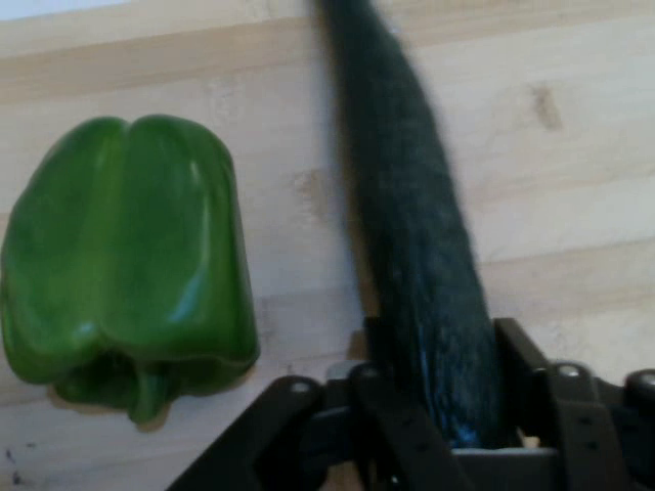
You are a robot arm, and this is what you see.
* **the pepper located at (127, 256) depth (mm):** 163
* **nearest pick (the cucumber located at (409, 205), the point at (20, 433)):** cucumber located at (409, 205)
